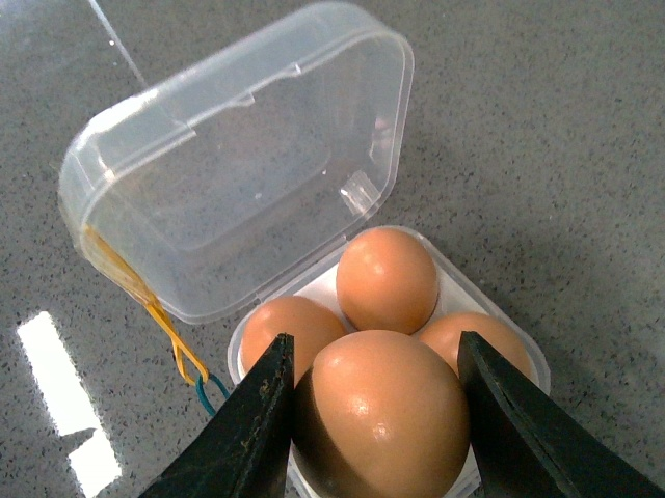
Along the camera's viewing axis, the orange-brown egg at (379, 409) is 80 millimetres out.
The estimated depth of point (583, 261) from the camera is 206 millimetres.
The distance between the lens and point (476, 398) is 85 millimetres.
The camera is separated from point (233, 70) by 93 millimetres.
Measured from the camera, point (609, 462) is 62 millimetres away.
